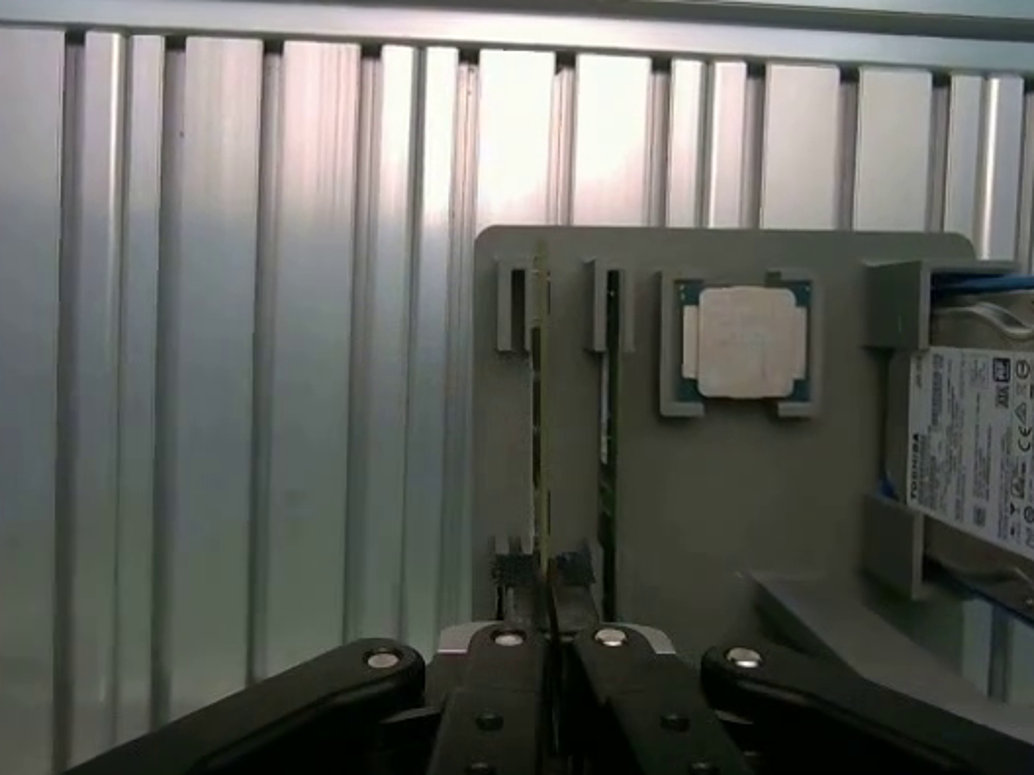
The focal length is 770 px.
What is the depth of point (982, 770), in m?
0.077
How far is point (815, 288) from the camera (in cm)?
30.3
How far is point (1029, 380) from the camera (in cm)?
22.9
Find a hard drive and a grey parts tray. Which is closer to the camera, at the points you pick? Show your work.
Hard drive: at (1009, 411), depth ≈ 23.7 cm
Grey parts tray: at (731, 488), depth ≈ 31.4 cm
Depths: 23.7 < 31.4
Answer: hard drive
